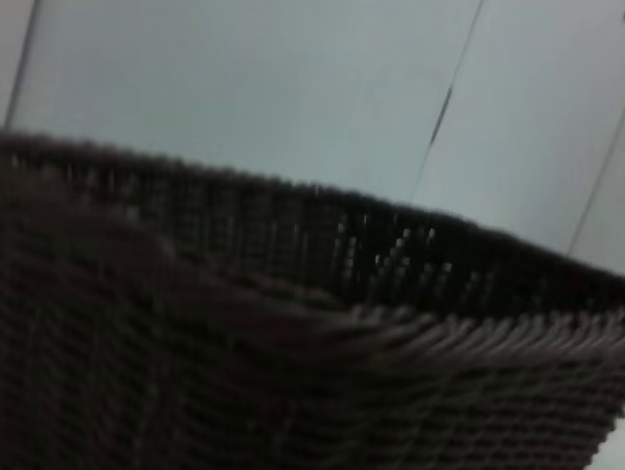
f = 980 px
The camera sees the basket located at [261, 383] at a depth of 256 mm.
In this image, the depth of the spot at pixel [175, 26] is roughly 502 mm.
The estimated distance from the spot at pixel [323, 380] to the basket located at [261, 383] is 16 mm.
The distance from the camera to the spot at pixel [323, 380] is 255 mm.
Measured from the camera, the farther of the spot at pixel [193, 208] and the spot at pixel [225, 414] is the spot at pixel [193, 208].
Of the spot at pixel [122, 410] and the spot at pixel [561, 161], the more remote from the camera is the spot at pixel [561, 161].
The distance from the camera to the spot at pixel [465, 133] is 739 mm.
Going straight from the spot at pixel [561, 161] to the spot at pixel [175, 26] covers 463 mm.
